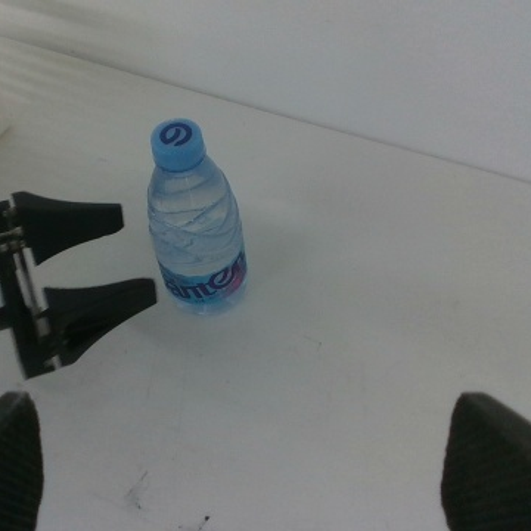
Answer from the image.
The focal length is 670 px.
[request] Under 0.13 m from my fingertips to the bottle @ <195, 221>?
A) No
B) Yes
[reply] A)
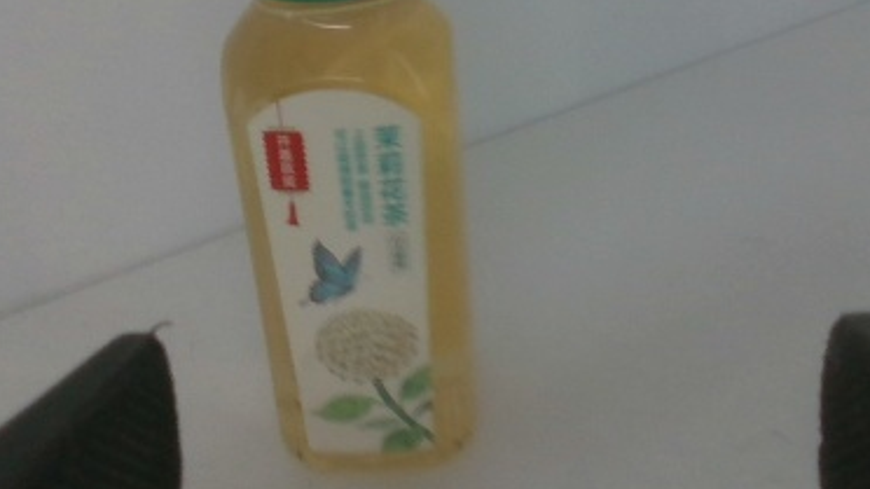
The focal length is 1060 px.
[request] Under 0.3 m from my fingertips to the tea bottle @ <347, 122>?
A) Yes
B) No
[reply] A)
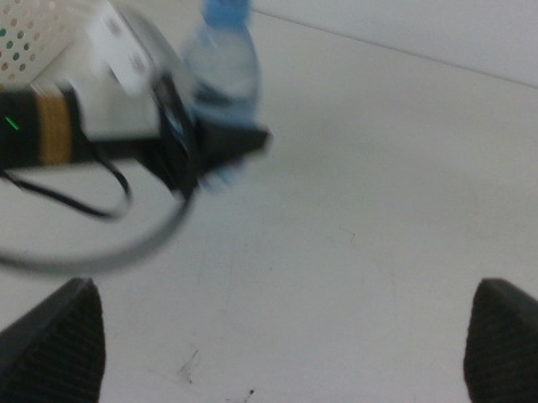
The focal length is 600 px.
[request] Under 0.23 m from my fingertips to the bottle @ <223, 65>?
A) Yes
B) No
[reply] B)
